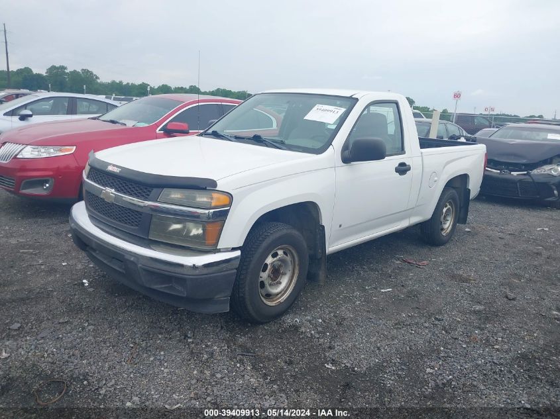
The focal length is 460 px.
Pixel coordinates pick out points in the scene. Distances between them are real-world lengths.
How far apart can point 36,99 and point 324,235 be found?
8.04m

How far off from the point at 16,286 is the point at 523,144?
29.4 feet

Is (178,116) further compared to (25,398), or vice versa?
(178,116)

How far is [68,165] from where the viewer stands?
18.0 ft

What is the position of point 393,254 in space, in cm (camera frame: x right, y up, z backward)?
(137, -54, -548)

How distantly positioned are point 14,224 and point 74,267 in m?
1.74

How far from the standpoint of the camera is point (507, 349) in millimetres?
3463

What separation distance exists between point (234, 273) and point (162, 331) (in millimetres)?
816

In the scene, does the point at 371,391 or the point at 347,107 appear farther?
the point at 347,107

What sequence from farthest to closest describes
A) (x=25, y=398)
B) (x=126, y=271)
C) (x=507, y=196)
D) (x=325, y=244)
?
(x=507, y=196), (x=325, y=244), (x=126, y=271), (x=25, y=398)

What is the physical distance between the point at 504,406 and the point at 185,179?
8.04 ft

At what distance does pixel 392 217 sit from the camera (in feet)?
15.6

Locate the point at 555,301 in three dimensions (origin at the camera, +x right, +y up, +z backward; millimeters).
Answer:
(2642, -885, -4398)

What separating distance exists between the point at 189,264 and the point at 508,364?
2.36 metres

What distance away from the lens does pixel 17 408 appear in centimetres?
251

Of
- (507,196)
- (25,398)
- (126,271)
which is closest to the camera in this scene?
(25,398)

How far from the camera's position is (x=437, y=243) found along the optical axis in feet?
19.0

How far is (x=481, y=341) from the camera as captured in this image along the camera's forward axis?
3562mm

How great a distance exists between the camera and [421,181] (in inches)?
197

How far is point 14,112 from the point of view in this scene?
9438 mm

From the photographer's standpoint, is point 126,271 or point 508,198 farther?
point 508,198

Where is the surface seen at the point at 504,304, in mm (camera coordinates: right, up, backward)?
(2089, -890, -4270)

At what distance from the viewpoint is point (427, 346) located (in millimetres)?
3449
